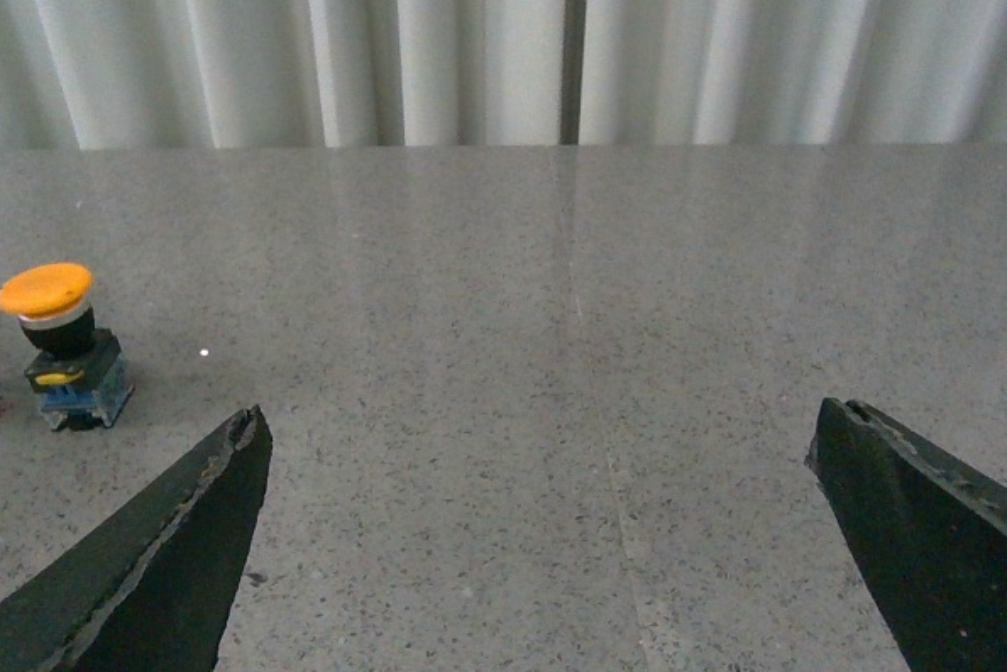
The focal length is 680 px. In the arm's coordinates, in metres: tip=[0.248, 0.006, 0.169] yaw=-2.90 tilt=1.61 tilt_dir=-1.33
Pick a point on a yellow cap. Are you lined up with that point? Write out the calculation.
Yellow cap: at (49, 290)
Where the gripper would land if lowered straight down: below the image
Gap right in the image ≈ -0.200 m
Gap up in the image ≈ 0.184 m
Image right, in the arm's axes = (cos(yaw), sin(yaw)) = (cos(-2.90), sin(-2.90)) = (-0.971, -0.239)
Image up, in the arm's axes = (-sin(yaw), cos(yaw)) = (0.239, -0.971)
Move = gap right × image right + gap up × image up = -0.200 × (-0.971, -0.239) + 0.184 × (0.239, -0.971) = (0.238, -0.131) m
New position = tip + move = (0.248, 0.006) + (0.238, -0.131) = (0.486, -0.125) m
Distance to move = √(0.238² + (-0.131)²) = 0.272 m
Lined up (within 0.02 m)? 0.272 ≥ 0.02, so no
